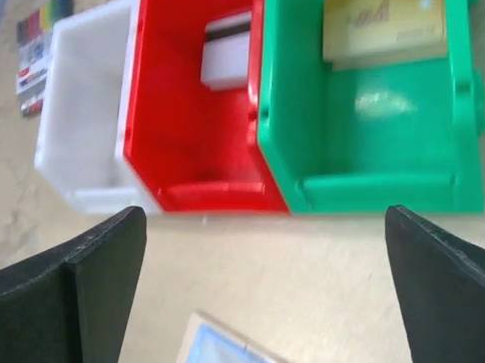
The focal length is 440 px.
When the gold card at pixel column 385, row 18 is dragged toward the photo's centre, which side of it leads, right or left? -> Left
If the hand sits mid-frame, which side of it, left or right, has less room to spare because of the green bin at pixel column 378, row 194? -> Right
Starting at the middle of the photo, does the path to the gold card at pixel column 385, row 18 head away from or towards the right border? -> Towards
